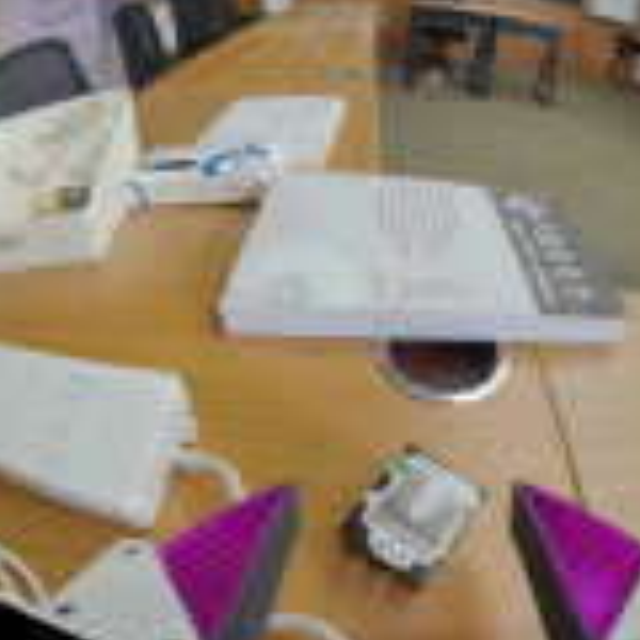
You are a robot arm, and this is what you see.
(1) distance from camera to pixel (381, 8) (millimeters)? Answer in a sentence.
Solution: The distance between the lens and pixel (381, 8) is 4193 mm.
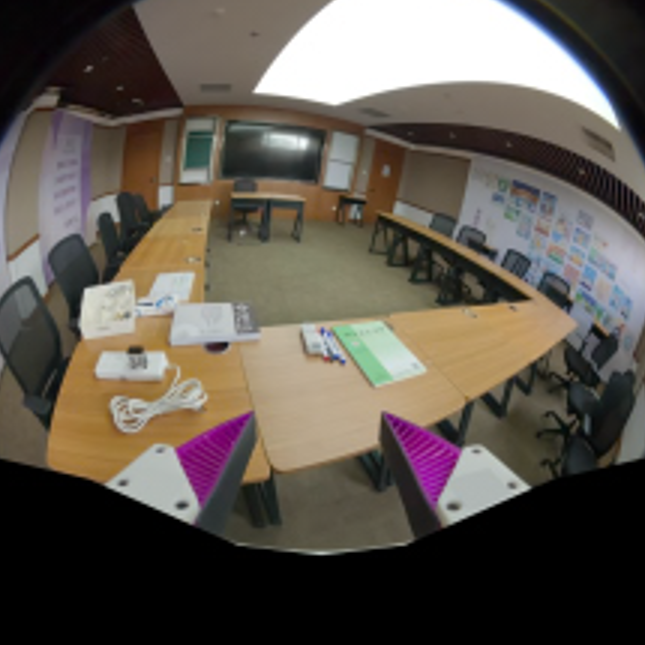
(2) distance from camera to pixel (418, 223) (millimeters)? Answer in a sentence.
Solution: The distance between the lens and pixel (418, 223) is 3861 mm.
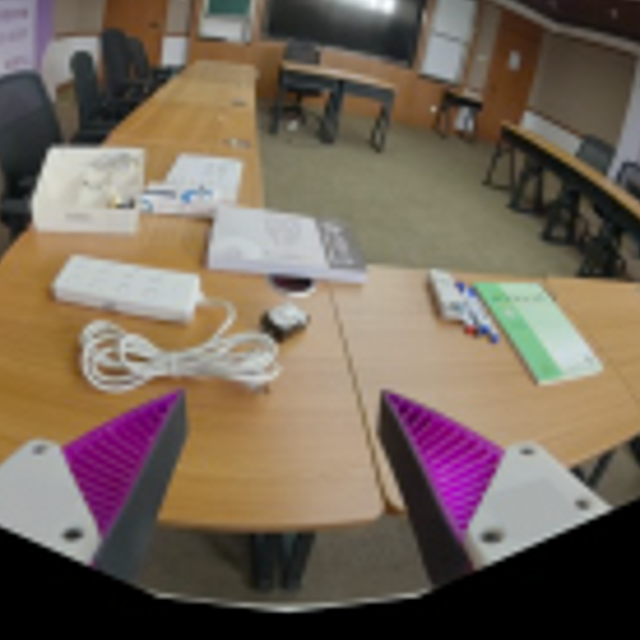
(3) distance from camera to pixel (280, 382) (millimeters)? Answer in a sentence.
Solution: The distance between the lens and pixel (280, 382) is 519 mm.
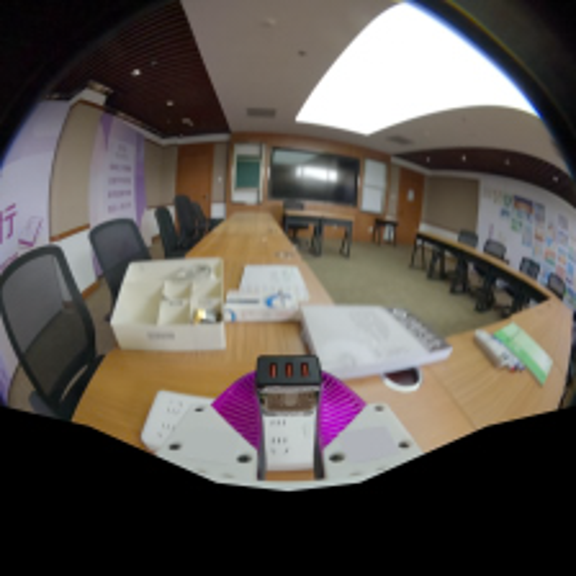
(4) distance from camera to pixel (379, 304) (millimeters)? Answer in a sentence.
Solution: The distance between the lens and pixel (379, 304) is 2279 mm.
